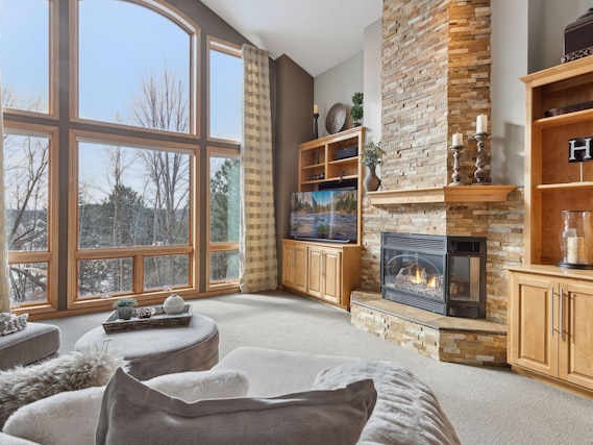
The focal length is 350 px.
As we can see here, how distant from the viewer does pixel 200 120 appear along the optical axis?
4.98 metres

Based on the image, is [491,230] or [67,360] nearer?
[67,360]

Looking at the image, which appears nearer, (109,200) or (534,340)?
(534,340)

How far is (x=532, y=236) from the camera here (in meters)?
2.76

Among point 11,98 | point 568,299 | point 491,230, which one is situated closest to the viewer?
point 568,299

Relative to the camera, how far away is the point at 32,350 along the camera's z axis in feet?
7.24

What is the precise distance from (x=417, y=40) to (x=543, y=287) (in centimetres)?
265

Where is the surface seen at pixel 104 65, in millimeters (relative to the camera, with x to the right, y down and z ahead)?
(-2412, -1982, 4405)

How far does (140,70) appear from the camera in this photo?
465 centimetres

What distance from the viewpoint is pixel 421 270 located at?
354 centimetres

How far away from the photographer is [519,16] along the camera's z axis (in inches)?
114

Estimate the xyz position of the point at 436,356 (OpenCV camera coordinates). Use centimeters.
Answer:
(117, 112, 288)

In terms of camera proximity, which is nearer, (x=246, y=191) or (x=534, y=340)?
(x=534, y=340)

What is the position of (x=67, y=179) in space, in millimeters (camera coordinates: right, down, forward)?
(-2686, -502, 4108)

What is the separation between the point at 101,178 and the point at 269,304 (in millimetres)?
2662

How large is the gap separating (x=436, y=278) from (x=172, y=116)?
3996 millimetres

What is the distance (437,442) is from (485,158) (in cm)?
290

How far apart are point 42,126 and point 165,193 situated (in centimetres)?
152

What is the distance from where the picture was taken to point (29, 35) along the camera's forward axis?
13.0 ft

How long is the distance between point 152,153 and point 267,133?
1699mm

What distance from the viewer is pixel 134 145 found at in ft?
15.0

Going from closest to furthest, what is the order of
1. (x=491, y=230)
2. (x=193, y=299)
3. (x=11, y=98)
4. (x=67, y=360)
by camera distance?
(x=67, y=360)
(x=491, y=230)
(x=11, y=98)
(x=193, y=299)

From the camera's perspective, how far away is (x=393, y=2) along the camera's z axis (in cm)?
384
